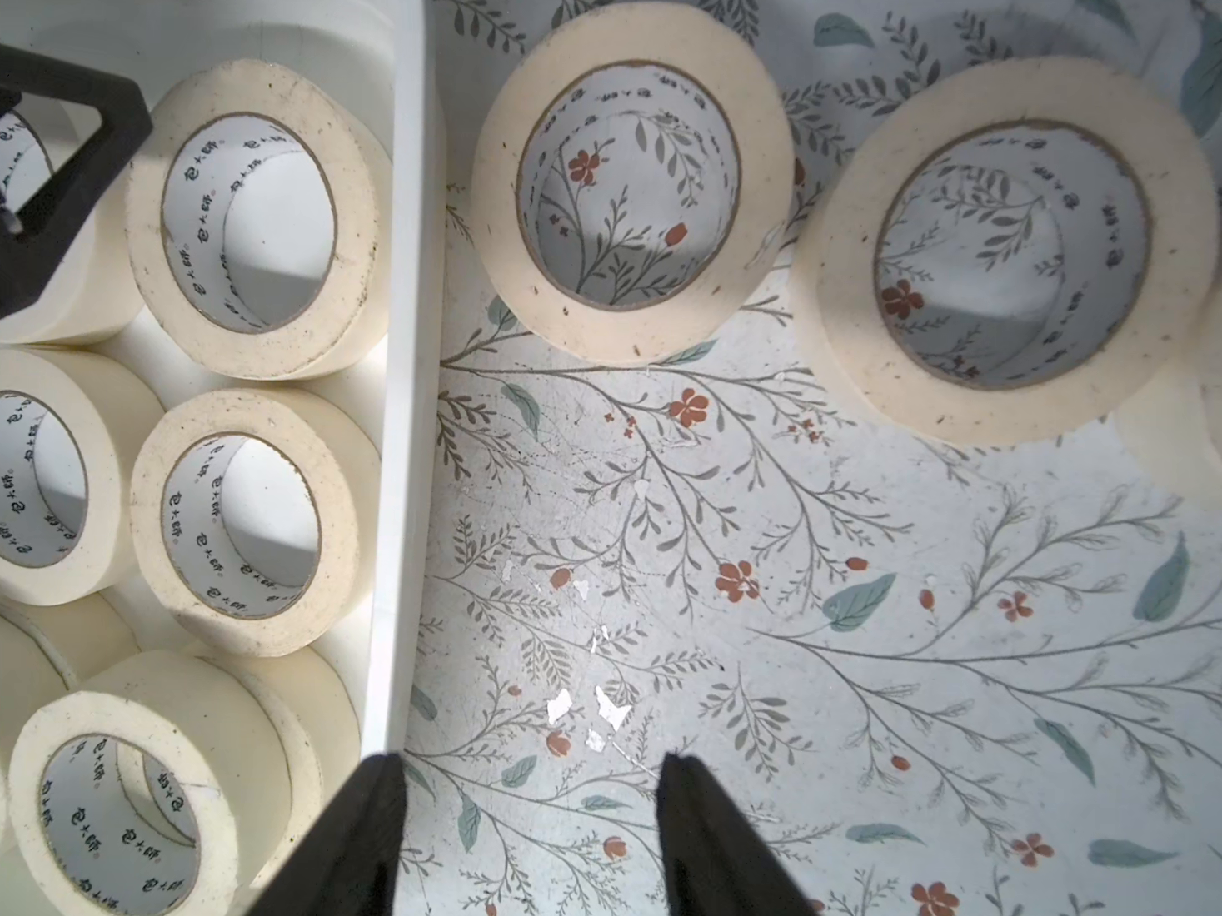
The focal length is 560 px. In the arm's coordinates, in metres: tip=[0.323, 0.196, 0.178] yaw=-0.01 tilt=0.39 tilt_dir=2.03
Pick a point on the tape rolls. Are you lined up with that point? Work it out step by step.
Tape rolls: pixel (193, 192)
Going straight down, the gripper lands at: (609, 543)
Gap right in the picture: about -0.181 m
Gap up in the picture: about 0.144 m
Picture right, in the arm's axes = (cos(yaw), sin(yaw)) = (cos(-0.01), sin(-0.01)) = (1.000, -0.010)
Picture up, in the arm's axes = (-sin(yaw), cos(yaw)) = (0.010, 1.000)
Move = gap right * picture right + gap up * picture up = -0.181 * (1.000, -0.010) + 0.144 * (0.010, 1.000) = (-0.180, 0.146) m
Goal = tip + move = (0.323, 0.196) + (-0.180, 0.146) = (0.143, 0.342) m
Distance to move = sqrt((-0.180)^2 + 0.146^2) = 0.232 m
Lined up (within 0.02 m)? 0.232 >= 0.02, so no
